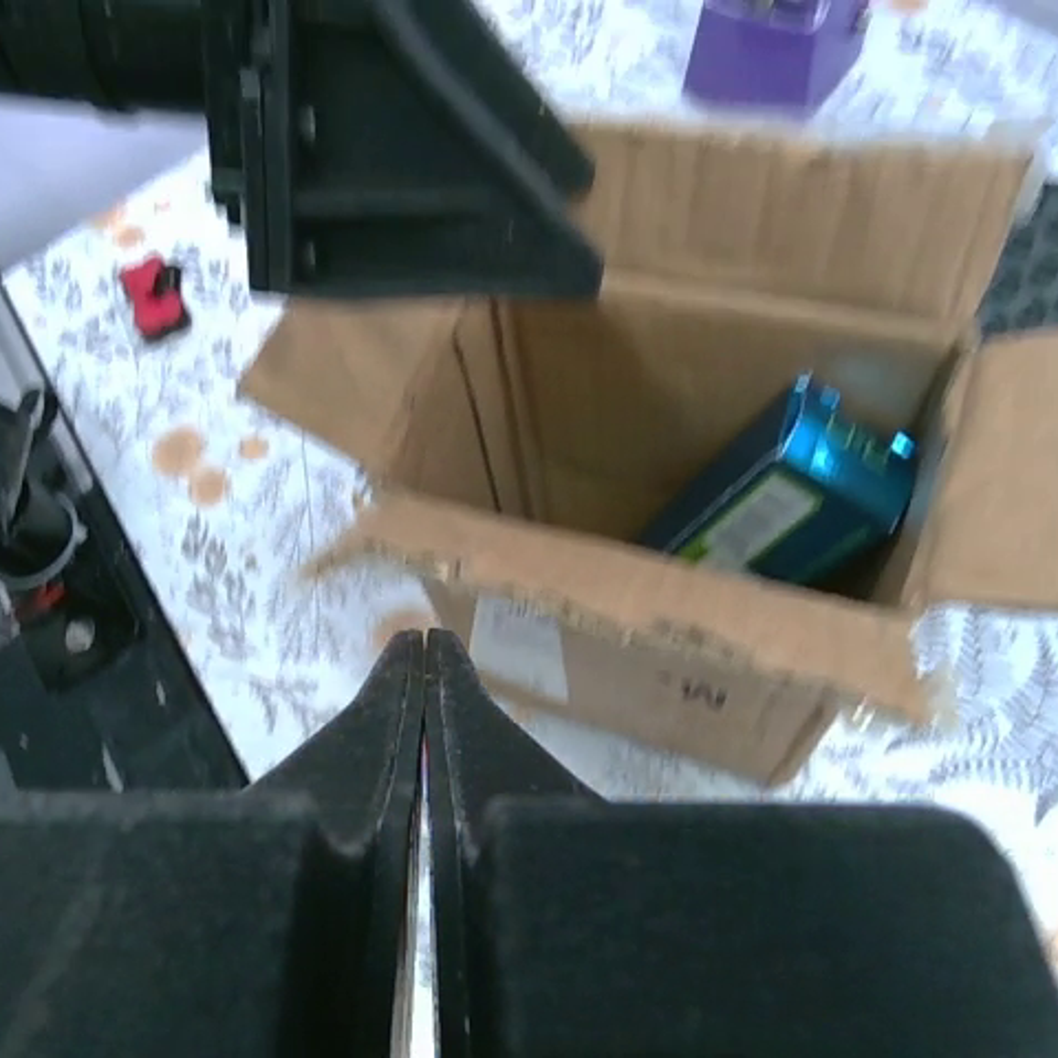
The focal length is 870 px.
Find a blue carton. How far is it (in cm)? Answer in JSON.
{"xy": [810, 490], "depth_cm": 29.9}
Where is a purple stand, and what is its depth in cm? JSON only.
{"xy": [779, 56], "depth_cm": 55.4}
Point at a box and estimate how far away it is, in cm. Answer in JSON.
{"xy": [525, 430], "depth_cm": 39.7}
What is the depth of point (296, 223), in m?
0.20
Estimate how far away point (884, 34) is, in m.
0.61
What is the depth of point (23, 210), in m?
0.71
